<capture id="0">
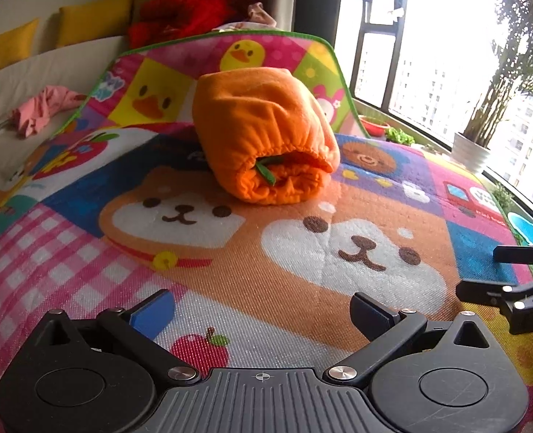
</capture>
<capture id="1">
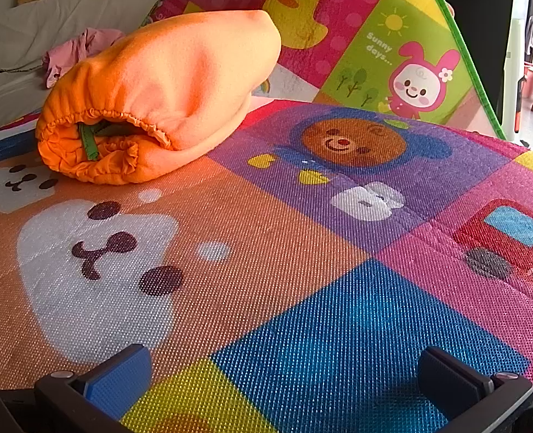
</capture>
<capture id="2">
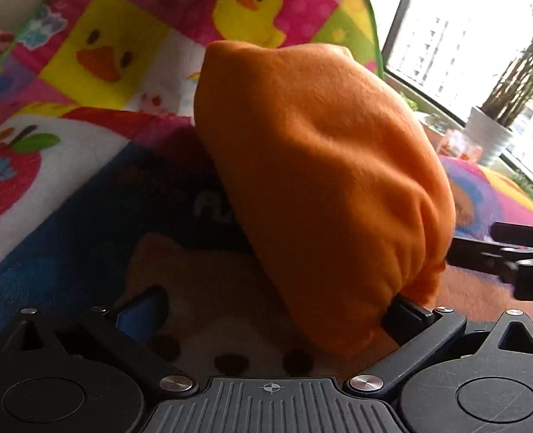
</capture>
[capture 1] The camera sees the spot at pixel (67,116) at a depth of 25.6 centimetres.
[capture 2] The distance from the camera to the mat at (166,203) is 20.6 centimetres.
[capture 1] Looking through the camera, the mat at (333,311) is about 17.4 centimetres away.
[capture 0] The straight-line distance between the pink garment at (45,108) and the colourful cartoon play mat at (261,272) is 96.2 centimetres.
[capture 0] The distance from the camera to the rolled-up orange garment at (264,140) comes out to 20.7 centimetres.
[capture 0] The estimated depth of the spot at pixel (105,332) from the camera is 7.6 centimetres.
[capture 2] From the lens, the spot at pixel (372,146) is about 14.3 centimetres away.
